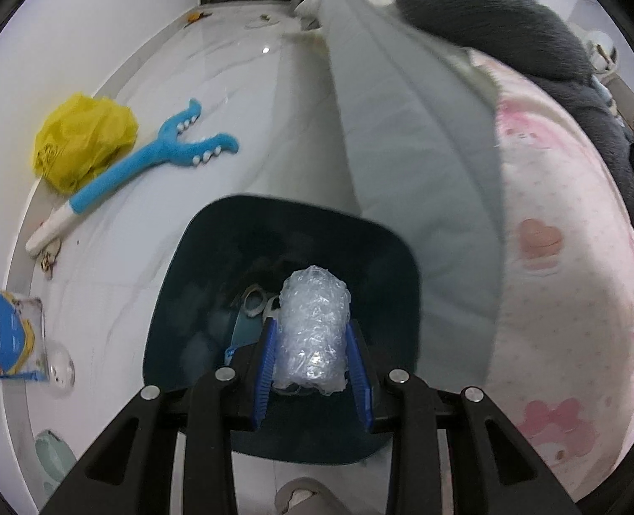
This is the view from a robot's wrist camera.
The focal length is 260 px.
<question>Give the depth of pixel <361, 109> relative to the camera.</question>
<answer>34.1 centimeters</answer>
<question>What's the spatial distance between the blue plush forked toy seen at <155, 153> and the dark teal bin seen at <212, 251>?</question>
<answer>47.1 centimeters</answer>
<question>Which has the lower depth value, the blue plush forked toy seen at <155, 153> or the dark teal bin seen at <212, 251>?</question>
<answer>the dark teal bin</answer>
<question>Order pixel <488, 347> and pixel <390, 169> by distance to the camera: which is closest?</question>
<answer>pixel <488, 347></answer>
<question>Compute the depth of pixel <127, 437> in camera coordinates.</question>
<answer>4.4 centimeters</answer>
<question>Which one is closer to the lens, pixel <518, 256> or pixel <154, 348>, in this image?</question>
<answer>pixel <518, 256></answer>
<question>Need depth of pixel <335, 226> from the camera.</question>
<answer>25.7 centimeters</answer>
